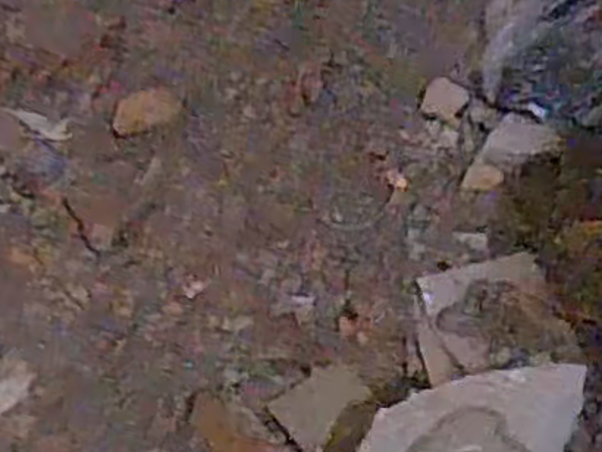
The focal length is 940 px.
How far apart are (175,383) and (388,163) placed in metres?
0.323

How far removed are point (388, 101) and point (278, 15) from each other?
0.561 ft

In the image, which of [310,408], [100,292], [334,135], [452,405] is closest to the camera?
[452,405]

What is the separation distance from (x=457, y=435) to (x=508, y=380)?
6.1 centimetres

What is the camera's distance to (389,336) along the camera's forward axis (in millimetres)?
829

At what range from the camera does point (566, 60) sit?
0.988 meters

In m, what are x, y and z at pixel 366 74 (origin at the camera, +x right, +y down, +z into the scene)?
(0.072, -0.162, 1.039)

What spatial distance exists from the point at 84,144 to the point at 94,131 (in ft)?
0.064

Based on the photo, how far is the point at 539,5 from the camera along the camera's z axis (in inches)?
40.12

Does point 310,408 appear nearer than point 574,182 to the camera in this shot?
Yes

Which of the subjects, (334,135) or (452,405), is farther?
(334,135)

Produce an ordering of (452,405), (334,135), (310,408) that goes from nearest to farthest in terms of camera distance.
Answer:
(452,405), (310,408), (334,135)

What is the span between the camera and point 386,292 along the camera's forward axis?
863mm

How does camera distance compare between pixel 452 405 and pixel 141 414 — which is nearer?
pixel 452 405

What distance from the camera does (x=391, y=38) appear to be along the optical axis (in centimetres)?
107.0

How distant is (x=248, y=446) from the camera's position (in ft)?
2.483

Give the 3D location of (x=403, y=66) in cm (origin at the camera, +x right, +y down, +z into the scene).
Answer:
(11.2, -17.2, 104.6)

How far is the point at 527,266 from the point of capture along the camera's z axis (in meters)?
0.884

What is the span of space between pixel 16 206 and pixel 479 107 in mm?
473

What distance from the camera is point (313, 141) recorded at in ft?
3.216

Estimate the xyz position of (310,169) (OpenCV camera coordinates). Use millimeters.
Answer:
(11, -55, 956)

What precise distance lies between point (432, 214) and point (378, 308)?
13.1cm

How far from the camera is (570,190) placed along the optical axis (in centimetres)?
93.2
